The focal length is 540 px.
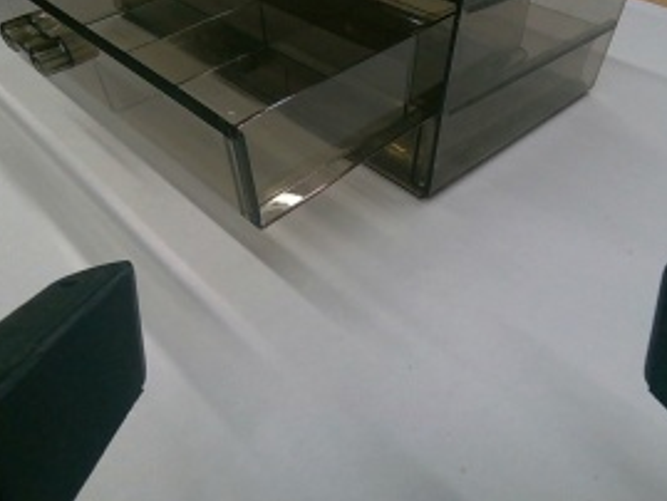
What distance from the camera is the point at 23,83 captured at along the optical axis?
259 mm

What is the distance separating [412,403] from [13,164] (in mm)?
178

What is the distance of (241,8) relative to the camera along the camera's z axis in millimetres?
228

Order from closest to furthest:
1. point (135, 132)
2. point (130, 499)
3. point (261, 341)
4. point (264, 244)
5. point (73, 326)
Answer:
point (73, 326) < point (130, 499) < point (261, 341) < point (264, 244) < point (135, 132)

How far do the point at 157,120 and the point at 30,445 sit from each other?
0.114 metres

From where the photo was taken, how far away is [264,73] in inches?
9.23

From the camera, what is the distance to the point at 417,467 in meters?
0.130

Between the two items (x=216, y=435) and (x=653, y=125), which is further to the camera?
(x=653, y=125)

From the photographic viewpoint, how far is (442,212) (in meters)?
0.198

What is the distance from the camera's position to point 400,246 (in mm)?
184

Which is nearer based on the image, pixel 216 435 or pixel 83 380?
pixel 83 380

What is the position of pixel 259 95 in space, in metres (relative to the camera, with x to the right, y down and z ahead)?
(-0.034, -0.070, 0.244)

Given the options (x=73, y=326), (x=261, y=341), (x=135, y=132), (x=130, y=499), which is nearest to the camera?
(x=73, y=326)

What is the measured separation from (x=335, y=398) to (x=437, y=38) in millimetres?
109

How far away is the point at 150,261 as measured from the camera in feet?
0.581

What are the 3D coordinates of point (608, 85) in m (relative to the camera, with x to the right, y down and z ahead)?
(0.143, -0.086, 0.274)

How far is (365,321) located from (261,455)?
0.049m

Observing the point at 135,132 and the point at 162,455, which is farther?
the point at 135,132

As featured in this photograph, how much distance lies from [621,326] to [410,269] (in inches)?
2.61

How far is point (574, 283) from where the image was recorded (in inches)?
6.83

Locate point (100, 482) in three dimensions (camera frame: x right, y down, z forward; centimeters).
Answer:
(-5.4, 5.4, 12.6)

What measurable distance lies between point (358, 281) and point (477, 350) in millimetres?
43

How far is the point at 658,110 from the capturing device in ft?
0.838
